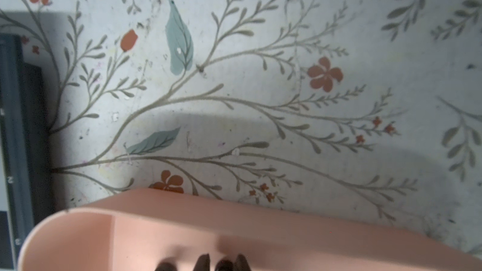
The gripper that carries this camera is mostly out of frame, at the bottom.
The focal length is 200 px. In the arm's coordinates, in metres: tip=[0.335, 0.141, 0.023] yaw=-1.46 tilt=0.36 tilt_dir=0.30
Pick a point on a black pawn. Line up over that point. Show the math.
Black pawn: at (223, 269)
Going straight down, the gripper lands at: (221, 252)
Offset right in the image ≈ 0.001 m
Offset up in the image ≈ -0.005 m
Image right, in the arm's axes = (cos(yaw), sin(yaw)) = (cos(-1.46), sin(-1.46)) = (0.111, -0.994)
Image up, in the arm's axes = (-sin(yaw), cos(yaw)) = (0.994, 0.111)
Move = offset right × image right + offset up × image up = 0.001 × (0.111, -0.994) + (-0.005) × (0.994, 0.111) = (-0.005, -0.002) m
New position = tip + move = (0.335, 0.141) + (-0.005, -0.002) = (0.330, 0.139) m
Length of the move = √((-0.005)² + (-0.002)²) = 0.005 m
Lined up to begin with (within 0.02 m)? 0.005 < 0.02, so yes
